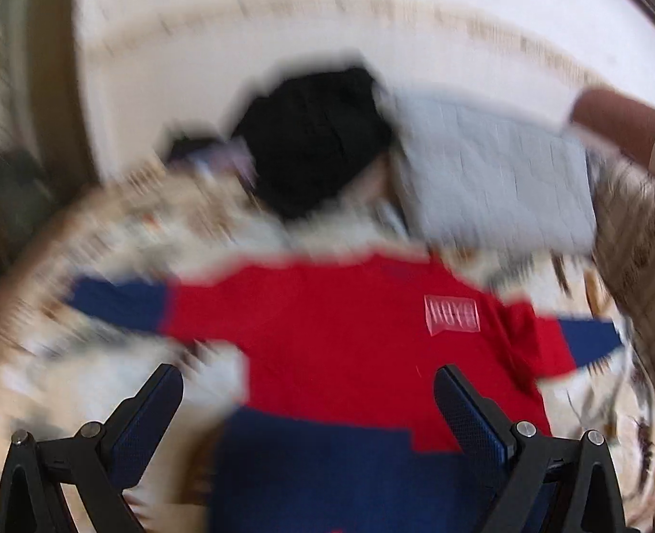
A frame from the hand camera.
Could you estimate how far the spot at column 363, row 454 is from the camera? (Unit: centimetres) 24.4 cm
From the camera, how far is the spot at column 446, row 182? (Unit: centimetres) 51.2 cm
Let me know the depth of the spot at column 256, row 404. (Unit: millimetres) 282 mm
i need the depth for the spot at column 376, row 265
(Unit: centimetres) 48.0 cm
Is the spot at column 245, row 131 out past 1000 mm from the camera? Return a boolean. false
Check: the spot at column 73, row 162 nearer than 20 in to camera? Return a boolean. false
